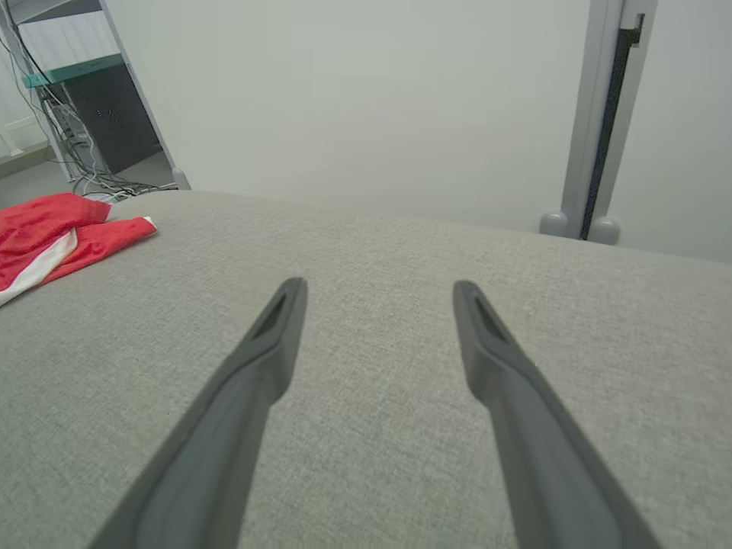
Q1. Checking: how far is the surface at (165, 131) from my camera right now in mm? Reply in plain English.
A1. The depth is 996 millimeters.

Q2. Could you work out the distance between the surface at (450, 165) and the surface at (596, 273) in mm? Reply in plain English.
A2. My estimate is 396 millimeters.

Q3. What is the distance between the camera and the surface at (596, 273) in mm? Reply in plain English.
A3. It's 261 millimeters away.

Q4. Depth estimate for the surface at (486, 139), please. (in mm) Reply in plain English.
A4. The surface at (486, 139) sits about 556 millimeters away.

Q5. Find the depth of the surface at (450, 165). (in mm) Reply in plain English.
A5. The depth is 612 millimeters.

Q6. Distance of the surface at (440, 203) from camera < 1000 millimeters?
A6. yes

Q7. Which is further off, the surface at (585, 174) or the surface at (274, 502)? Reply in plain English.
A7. The surface at (585, 174) is further.

